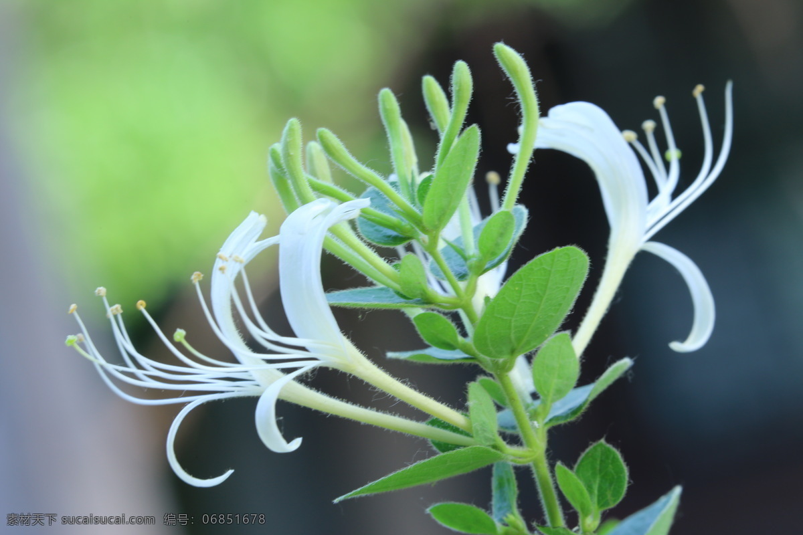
The hairy green stem at x=537, y=451 and the long white stamen at x=701, y=180: distance?
1: 3 centimeters
2: 4 centimeters
Answer: 2
For my depth test, please say which of the curved white petal at x=308, y=269 and the long white stamen at x=701, y=180 is the farther object.
1: the long white stamen
2: the curved white petal
Answer: 1
